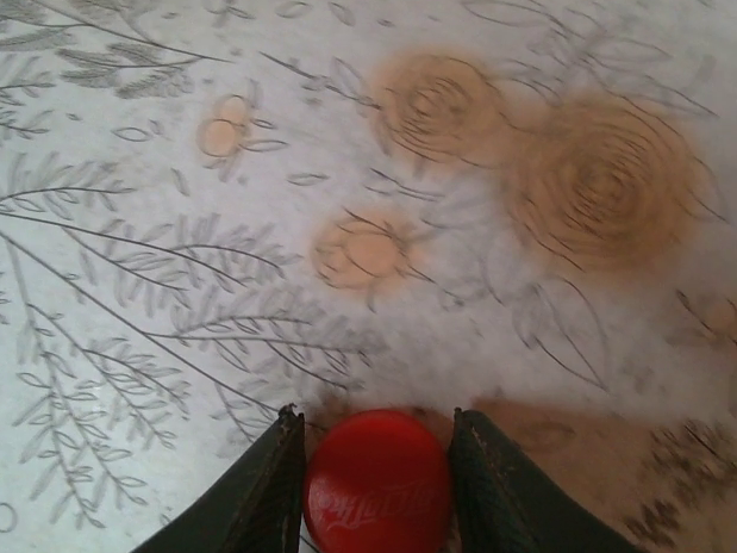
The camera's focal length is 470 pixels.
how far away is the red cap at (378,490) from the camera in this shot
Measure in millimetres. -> about 87 millimetres
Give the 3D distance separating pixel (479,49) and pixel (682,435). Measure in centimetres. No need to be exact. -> about 10 centimetres
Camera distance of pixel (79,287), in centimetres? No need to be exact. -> about 11 centimetres
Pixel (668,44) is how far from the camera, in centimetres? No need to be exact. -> about 11 centimetres
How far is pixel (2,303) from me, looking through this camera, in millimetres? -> about 108 millimetres
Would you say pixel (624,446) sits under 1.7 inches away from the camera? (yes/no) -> no
